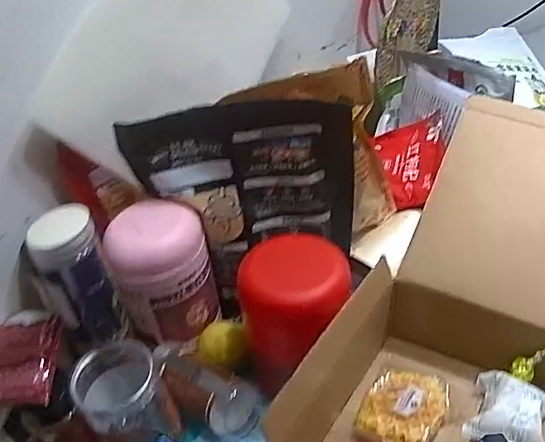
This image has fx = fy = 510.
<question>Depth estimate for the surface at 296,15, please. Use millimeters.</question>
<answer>770 mm from the camera.</answer>
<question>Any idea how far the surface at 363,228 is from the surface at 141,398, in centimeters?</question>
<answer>It's about 33.2 cm.</answer>
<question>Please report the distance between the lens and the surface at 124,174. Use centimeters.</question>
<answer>Depth: 53.0 cm.</answer>
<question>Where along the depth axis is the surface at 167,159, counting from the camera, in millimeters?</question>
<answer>Around 508 mm.</answer>
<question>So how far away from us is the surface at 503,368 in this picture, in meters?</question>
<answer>Estimated at 0.479 m.</answer>
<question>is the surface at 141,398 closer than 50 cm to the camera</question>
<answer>Yes</answer>
